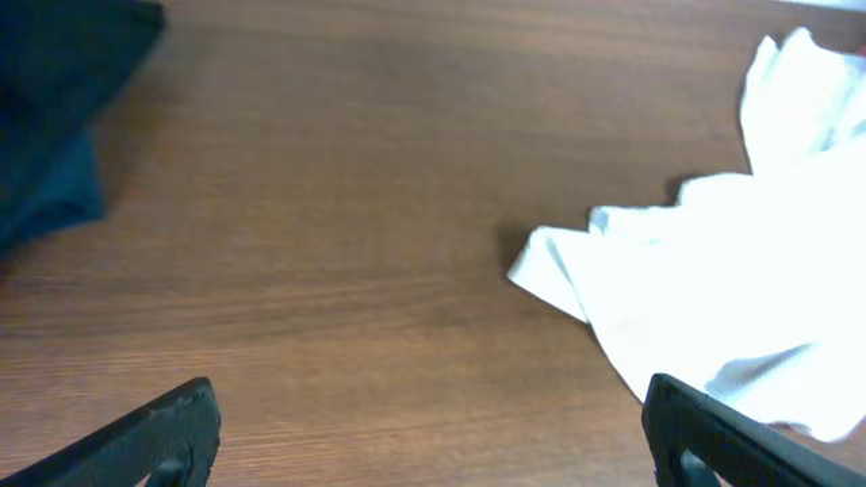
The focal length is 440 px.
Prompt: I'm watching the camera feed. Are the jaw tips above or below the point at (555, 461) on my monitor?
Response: above

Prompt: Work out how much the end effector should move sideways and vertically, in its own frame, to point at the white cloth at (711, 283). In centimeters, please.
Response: right: 22.6cm, down: 11.4cm

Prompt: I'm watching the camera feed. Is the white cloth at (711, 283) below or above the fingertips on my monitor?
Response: above

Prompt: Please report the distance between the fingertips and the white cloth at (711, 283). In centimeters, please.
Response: approximately 34.7cm

